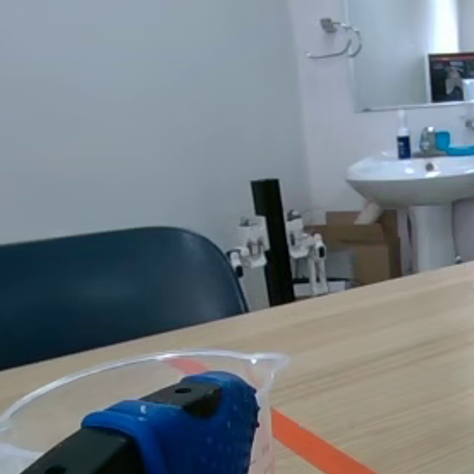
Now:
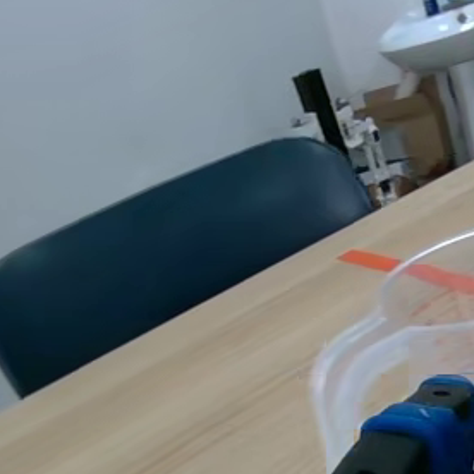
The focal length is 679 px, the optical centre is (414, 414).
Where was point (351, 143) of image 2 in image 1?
[295, 253]
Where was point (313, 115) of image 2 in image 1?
[262, 219]
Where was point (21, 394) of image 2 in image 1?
out of view
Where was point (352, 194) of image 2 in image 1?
[223, 296]
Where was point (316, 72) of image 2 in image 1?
[274, 182]
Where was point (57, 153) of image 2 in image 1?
out of view
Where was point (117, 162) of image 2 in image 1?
[61, 219]
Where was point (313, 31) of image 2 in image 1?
[290, 147]
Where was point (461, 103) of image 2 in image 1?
[414, 241]
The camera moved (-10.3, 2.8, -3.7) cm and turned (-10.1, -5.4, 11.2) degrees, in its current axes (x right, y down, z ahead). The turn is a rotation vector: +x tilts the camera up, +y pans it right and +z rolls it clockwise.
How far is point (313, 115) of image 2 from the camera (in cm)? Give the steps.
Match in image 1: (262, 219)
Lens distortion: small
With the camera's turn undone = (262, 219) rotated by (10.1, 5.4, -11.2) degrees = (272, 117)
Disparity in x = 272 - 313 = -41 px
Pixels from centre = 272 - 414 = -142 px
Depth = (focal length * move right - pixels from centre * move ahead) / disparity = (679 * (-10.3) - (-142) * (-3.7)) / (-41) = (-6993.7 - 525.4) / (-41) = -7519.1 / (-41) = 183.4 cm
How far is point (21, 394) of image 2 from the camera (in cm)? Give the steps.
Match in image 1: out of view, so can't triangulate
Depth by eye ≈ 63.0 cm
